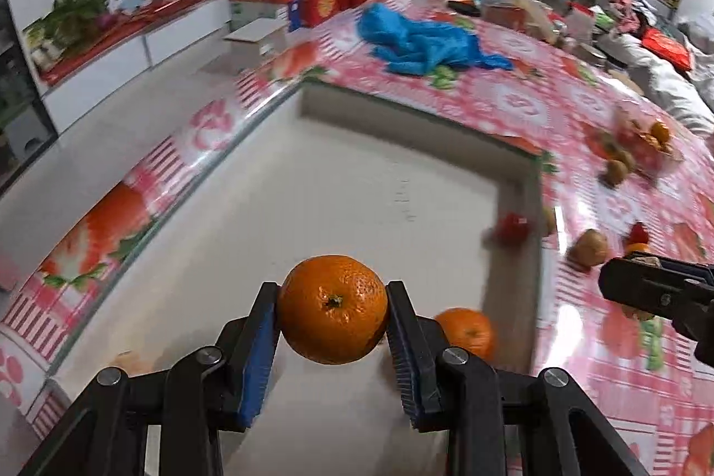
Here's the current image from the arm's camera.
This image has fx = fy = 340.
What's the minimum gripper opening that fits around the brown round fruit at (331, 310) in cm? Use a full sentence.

Edge to edge, the brown round fruit at (331, 310) spans 3.5cm.

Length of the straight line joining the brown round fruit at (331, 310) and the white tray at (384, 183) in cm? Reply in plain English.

Straight-line distance, the brown round fruit at (331, 310) to the white tray at (384, 183): 16.4cm.

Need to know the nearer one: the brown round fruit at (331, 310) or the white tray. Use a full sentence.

Looking at the brown round fruit at (331, 310) and the white tray, the camera sits closer to the brown round fruit.

